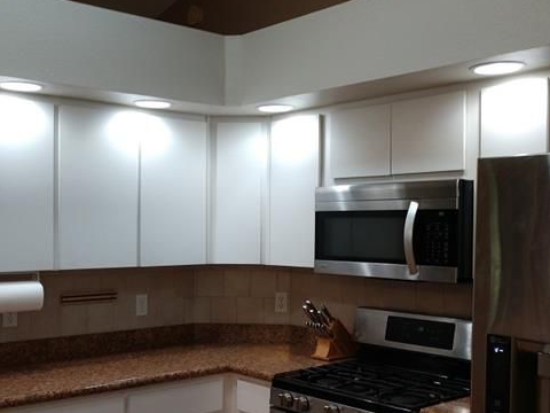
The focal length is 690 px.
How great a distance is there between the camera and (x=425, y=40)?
2601mm

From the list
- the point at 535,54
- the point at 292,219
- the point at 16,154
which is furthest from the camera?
the point at 292,219

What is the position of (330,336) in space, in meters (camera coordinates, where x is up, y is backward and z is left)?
(-0.62, -3.28, -0.26)

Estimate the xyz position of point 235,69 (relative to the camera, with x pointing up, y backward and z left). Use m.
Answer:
(0.66, -3.36, 0.19)

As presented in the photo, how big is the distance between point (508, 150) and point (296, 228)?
3.63 feet

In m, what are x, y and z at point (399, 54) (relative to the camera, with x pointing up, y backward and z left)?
(0.57, -2.68, -0.47)

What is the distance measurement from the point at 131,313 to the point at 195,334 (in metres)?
0.43

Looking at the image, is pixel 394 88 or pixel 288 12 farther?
pixel 288 12

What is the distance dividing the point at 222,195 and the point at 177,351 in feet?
2.74

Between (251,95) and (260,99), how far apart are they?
7cm

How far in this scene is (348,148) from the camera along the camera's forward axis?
10.3 feet

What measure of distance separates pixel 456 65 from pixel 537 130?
1.19ft

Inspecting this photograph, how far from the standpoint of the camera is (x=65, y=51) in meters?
2.81

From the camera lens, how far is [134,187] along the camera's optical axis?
325 centimetres

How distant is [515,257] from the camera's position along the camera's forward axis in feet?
6.49

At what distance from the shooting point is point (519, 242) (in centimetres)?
197

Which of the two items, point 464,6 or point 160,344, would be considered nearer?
point 464,6

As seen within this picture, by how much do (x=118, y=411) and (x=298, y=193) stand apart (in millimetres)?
1299

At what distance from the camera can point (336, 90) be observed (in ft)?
9.69

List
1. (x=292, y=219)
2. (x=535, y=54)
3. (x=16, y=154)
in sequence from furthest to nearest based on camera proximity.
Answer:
(x=292, y=219)
(x=16, y=154)
(x=535, y=54)

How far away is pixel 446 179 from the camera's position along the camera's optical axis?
2729mm

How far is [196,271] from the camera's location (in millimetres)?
3906

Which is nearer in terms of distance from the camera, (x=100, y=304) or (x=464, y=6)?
(x=464, y=6)
